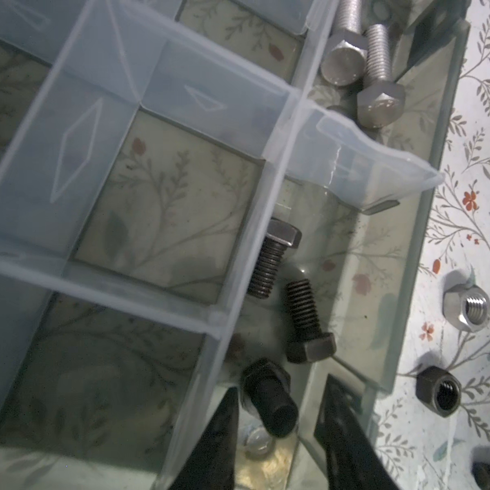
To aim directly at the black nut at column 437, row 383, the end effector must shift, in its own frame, down.
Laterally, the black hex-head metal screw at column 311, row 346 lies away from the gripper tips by 14 mm right.
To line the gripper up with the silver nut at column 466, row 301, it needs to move 115 mm right.
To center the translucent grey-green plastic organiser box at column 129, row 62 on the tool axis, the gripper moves 52 mm left and 98 mm up.
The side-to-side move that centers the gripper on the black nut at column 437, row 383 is 86 mm right.
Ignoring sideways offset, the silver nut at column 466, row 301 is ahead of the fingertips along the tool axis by 73 mm.
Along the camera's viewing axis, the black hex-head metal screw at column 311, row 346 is 118 mm out.
